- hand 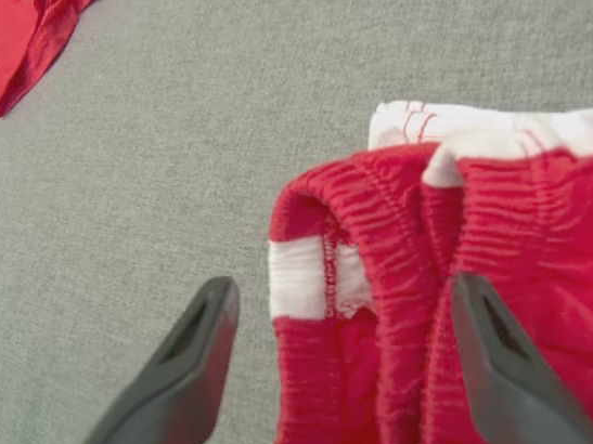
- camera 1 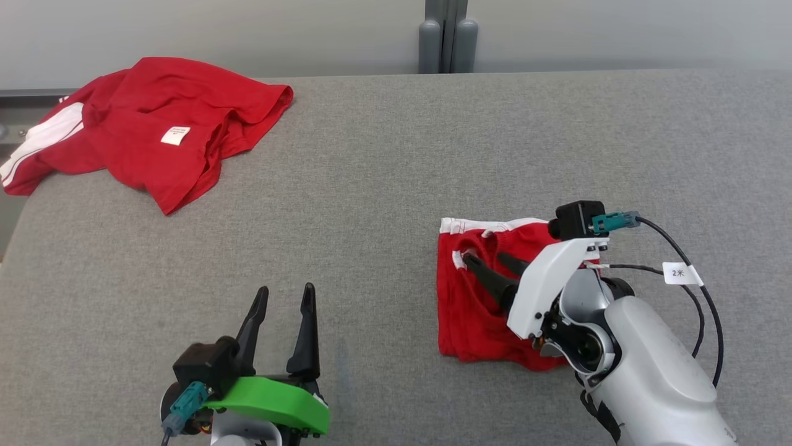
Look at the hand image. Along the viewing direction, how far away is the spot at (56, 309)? about 273 millimetres
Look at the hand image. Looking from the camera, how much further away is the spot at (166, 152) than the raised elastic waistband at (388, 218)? about 146 millimetres
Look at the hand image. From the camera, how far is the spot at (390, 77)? about 197 millimetres
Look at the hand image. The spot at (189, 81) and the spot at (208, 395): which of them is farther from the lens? the spot at (189, 81)
